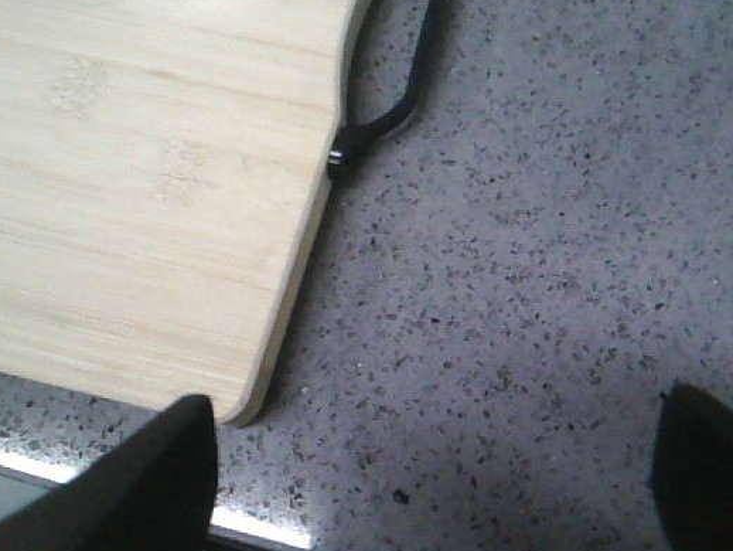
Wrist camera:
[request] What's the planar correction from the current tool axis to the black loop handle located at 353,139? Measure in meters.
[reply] left by 0.03 meters, up by 0.03 meters
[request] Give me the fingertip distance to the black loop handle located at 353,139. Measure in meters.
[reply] 0.13 meters
